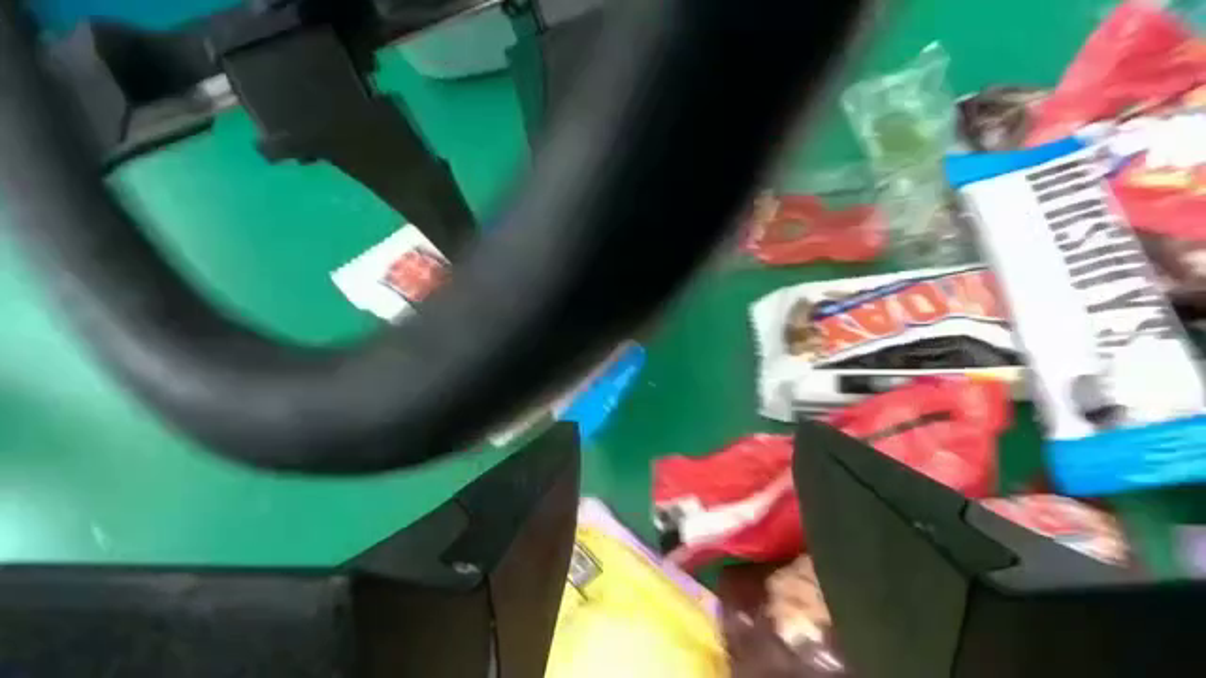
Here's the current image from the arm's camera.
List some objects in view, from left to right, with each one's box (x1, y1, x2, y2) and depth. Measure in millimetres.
white candy bar wrapper: [332, 224, 644, 446]; 227 mm
yellow candy bag: [545, 499, 727, 678]; 158 mm
red candy wrapper: [652, 377, 1010, 569]; 155 mm
brown candy wrapper: [718, 556, 850, 678]; 137 mm
red candy wrapper: [742, 194, 886, 266]; 198 mm
white candy bar wrapper: [750, 266, 1025, 422]; 163 mm
clear plastic candy wrapper: [842, 43, 974, 266]; 202 mm
white candy bar wrapper: [948, 139, 1206, 495]; 135 mm
brown candy wrapper: [957, 85, 1048, 153]; 182 mm
red candy wrapper: [1027, 0, 1206, 239]; 166 mm

